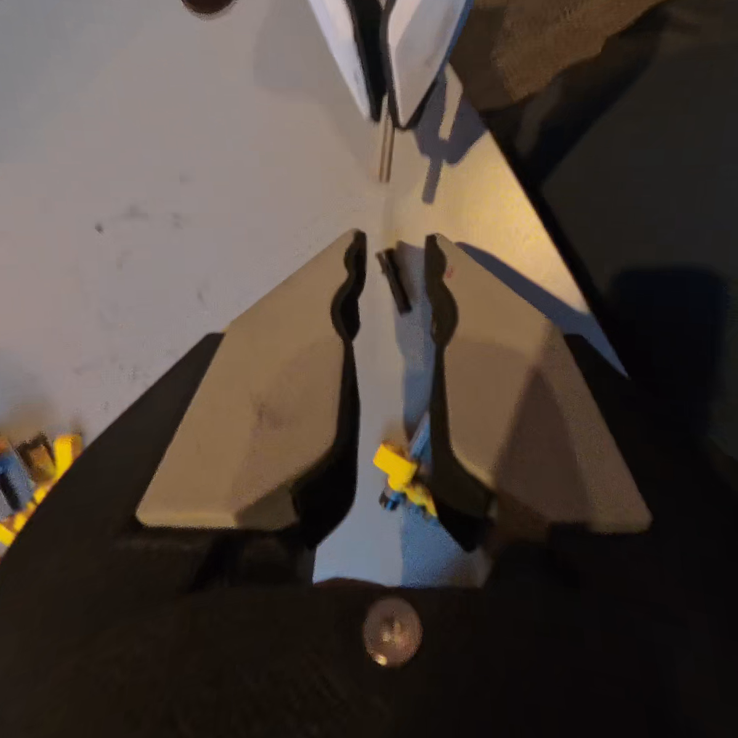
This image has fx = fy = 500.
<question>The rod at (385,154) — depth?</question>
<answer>The rod at (385,154) has a depth from the camera of 16.4 centimeters.</answer>
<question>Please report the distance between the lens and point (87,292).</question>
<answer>The distance from the camera to point (87,292) is 24.0 centimeters.</answer>
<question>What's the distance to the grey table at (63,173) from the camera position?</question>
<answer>The depth of the grey table at (63,173) is 23.3 centimeters.</answer>
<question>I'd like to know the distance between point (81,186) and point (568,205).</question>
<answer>The distance separating point (81,186) and point (568,205) is roughly 23.8 centimeters.</answer>
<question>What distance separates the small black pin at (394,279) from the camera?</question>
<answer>The depth of the small black pin at (394,279) is 17.5 centimeters.</answer>
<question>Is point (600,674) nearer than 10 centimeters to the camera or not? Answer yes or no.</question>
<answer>Yes.</answer>
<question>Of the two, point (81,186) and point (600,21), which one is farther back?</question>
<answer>Checking point (81,186) against point (600,21), the farther from the camera turns out to be point (600,21).</answer>
